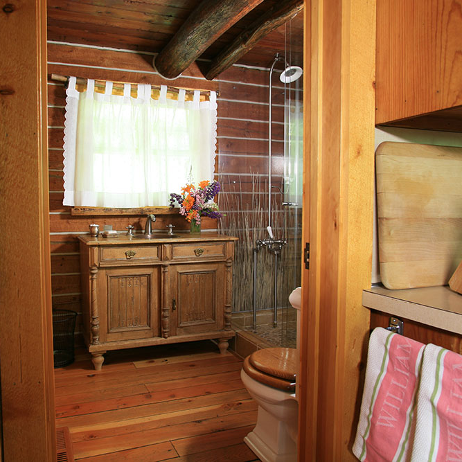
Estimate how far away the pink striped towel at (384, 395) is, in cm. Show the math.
Edge pixels: (398, 334), (378, 461)
Actual span ≈ 33.7 cm
Span in pixels = √((398 - 378)² + (461 - 334)²) = 129 px
Focal length ≈ 420 px
Distance = focal length × actual span / span in pixels = 420 × 33.7 / 129 = 109.7 cm
